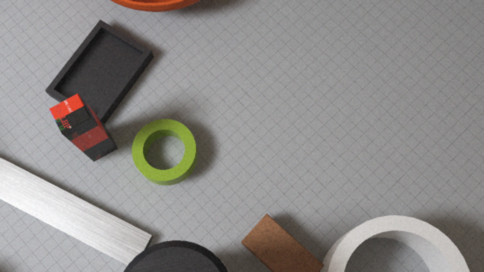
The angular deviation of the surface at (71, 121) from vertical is 89 degrees.
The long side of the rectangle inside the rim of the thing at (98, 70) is 2.5 inches.
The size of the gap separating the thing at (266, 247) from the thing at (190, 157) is 2.6 inches.
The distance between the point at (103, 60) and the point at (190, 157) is 4.5 inches.
